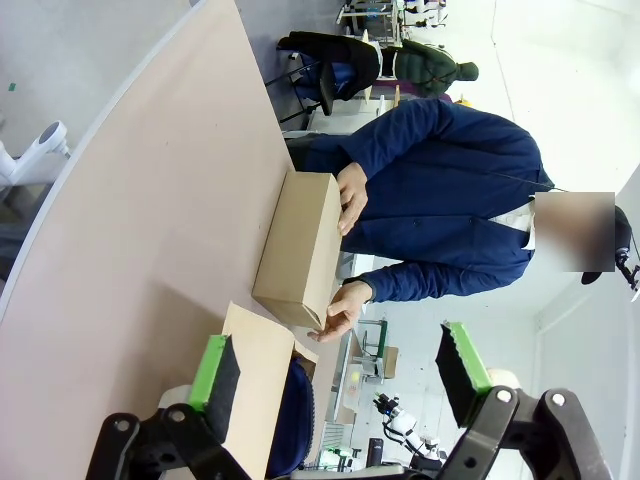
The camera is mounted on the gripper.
Which is at a greater distance from the camera, the point at (553, 59) or the point at (37, 390)?
[1] the point at (37, 390) [2] the point at (553, 59)
=> [2] the point at (553, 59)
What's the z-distance of the point at (618, 185) from the camera?
[1] 6.97 meters [2] 2.56 meters [3] 4.23 meters [4] 1.55 meters
=> [2] 2.56 meters
Tell me how far into the scene the point at (543, 87) sits, measured from the camera.
[1] 5.67 meters [2] 2.01 meters [3] 2.84 meters [4] 4.02 meters
=> [3] 2.84 meters
what is distance between the point at (509, 103) and the point at (37, 390)
[1] 3.77 meters [2] 5.46 meters [3] 1.80 meters [4] 2.61 meters
=> [1] 3.77 meters
The point at (509, 103) and the point at (121, 63): which of them is farther from the lens?
[1] the point at (509, 103) [2] the point at (121, 63)
=> [1] the point at (509, 103)
How much is the distance from the point at (618, 185) to the point at (121, 63)?
[1] 2.27 meters [2] 3.83 meters [3] 0.79 meters [4] 1.34 meters
=> [2] 3.83 meters
How far into the scene is the point at (392, 413), counting from the camera?
[1] 2.16 meters [2] 1.51 meters
=> [1] 2.16 meters
